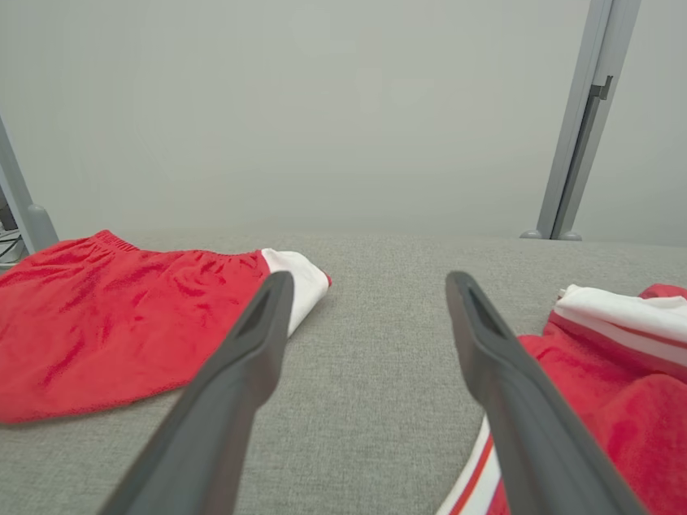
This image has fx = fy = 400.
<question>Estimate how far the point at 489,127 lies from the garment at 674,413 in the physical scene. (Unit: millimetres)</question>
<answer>528 mm</answer>
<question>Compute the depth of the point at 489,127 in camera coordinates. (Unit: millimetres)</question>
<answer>608 mm</answer>
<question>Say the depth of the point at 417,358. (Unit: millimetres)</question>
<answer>250 mm</answer>
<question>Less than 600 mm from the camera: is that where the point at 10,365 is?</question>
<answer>yep</answer>
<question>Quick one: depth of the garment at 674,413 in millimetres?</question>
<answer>166 mm</answer>
